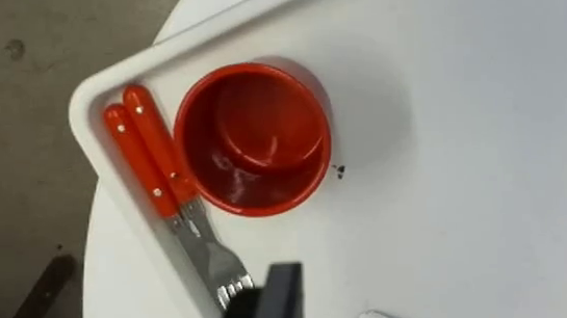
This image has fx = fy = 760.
Question: Estimate depth: the spot at pixel x=156, y=137. Give it in cm. No need to be exact. Say it as you would aloud.
Answer: fifty-four centimetres

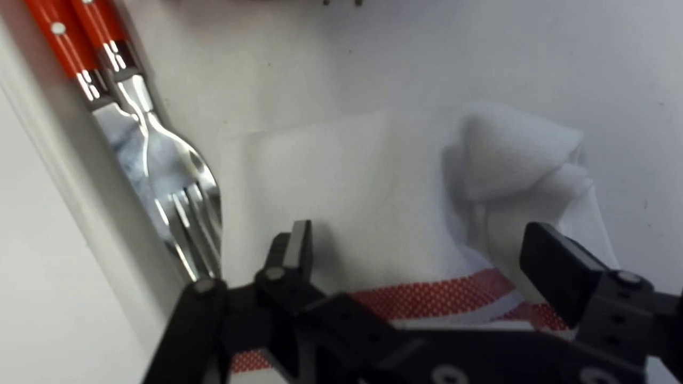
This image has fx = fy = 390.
Question: Estimate depth: the spot at pixel x=247, y=279. Give it in cm. No need to be exact. Say it as you would aloud.
Answer: seventeen centimetres

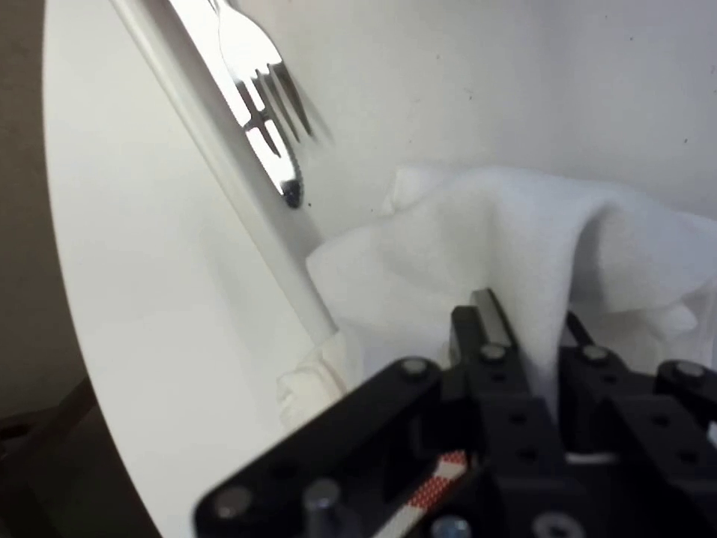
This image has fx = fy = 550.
Question: Estimate depth: the spot at pixel x=22, y=320. Give it in cm. No need to be exact. Say it as you would aloud.
Answer: one hundred twelve centimetres

